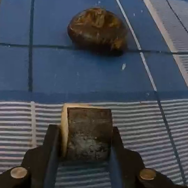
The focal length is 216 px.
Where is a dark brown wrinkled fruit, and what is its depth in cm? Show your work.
Location: (98, 31)
Edges: (69, 23), (127, 37)
Span in pixels = √((127 − 69)² + (37 − 23)²) = 60 px
Physical span ≈ 4.8 cm
Depth = focal length × physical span / span in pixels = 216 × 4.8 / 60 = 17.3 cm
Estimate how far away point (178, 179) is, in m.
0.120
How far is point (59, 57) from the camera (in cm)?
16.5
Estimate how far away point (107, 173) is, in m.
0.116
